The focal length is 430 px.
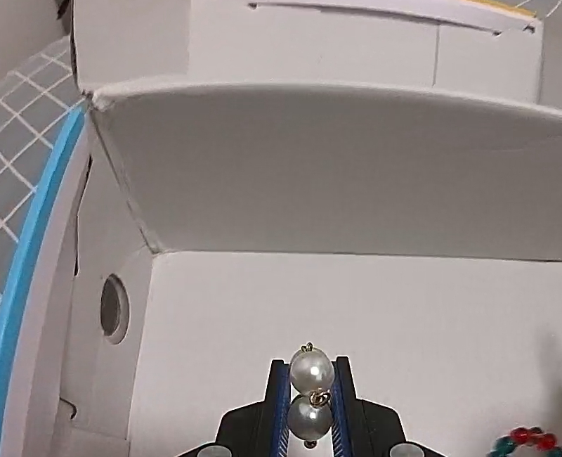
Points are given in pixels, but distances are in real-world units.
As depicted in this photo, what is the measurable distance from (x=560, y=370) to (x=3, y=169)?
1.432 ft

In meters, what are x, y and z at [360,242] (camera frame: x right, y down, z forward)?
(0.046, 0.008, 0.246)

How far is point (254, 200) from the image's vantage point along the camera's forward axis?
0.218 meters

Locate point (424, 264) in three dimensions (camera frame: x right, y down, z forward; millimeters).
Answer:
(88, 21, 253)

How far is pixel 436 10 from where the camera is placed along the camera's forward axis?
35.2 cm

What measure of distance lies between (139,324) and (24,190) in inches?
6.42

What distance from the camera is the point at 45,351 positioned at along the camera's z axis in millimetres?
125

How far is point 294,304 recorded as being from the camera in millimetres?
238

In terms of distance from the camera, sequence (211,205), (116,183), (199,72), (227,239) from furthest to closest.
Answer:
(199,72), (227,239), (211,205), (116,183)

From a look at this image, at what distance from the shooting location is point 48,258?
0.133 meters

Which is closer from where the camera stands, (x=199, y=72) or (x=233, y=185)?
(x=233, y=185)

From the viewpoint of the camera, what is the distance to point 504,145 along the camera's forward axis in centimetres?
17.7

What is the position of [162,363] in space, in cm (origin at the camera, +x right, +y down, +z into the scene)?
(-6.5, 7.1, 21.9)

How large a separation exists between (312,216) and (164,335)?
0.104 metres

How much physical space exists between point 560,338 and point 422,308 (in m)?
0.096

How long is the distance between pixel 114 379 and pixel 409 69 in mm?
347

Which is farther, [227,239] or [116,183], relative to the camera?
[227,239]

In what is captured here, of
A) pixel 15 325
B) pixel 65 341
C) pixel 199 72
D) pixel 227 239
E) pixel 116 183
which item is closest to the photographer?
pixel 15 325

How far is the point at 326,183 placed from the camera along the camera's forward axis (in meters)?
0.206

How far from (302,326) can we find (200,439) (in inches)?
3.23

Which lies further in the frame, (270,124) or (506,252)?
(506,252)

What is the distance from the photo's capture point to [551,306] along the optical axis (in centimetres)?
23.6

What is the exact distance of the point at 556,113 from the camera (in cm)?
16.0
